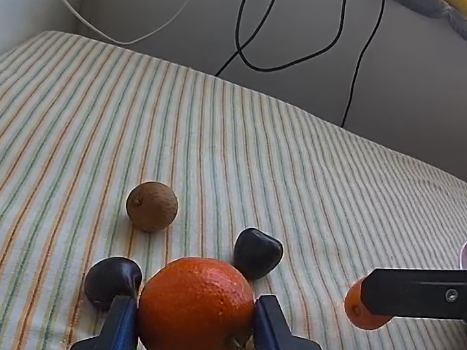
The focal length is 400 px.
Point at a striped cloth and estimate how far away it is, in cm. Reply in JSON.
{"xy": [10, 176], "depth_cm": 19.9}
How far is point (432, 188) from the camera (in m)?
0.376
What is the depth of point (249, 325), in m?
0.114
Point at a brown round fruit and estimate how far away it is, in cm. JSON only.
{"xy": [152, 207], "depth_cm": 19.2}
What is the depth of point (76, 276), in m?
0.167
